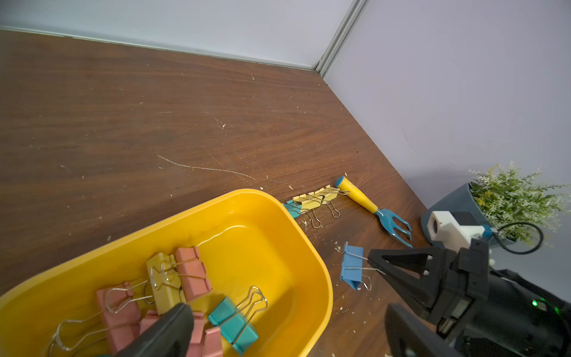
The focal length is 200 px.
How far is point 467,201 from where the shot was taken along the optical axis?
16.05 inches

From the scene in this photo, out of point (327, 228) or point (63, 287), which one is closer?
point (63, 287)

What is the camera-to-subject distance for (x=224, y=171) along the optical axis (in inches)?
12.43

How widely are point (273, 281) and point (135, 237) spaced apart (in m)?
0.163

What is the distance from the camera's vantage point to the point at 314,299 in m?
0.232

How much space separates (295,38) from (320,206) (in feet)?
1.492

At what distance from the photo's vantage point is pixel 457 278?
18.6cm

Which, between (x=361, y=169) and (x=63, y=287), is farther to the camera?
(x=361, y=169)

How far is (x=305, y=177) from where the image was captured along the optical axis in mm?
392

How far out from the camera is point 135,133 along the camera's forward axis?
28.0 centimetres

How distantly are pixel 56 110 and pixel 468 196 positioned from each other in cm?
68.9

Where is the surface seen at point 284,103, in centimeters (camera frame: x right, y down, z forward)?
(-0.4, -20.1, 48.8)

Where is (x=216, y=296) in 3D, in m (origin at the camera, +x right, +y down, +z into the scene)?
(-0.078, 0.110, 0.225)

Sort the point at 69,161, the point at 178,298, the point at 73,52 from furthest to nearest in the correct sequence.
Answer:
1. the point at 73,52
2. the point at 69,161
3. the point at 178,298

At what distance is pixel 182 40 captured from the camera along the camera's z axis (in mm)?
411

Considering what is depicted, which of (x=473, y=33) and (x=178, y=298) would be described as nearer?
(x=178, y=298)

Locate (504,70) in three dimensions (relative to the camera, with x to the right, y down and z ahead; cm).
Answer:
(45.8, -23.9, 42.0)

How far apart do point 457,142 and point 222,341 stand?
0.629 m

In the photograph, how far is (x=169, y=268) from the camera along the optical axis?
19.8 cm

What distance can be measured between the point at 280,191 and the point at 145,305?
0.224m

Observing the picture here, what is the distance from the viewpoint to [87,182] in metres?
0.227

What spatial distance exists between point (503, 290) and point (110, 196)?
409 mm

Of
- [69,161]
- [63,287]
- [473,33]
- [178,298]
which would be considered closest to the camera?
[63,287]
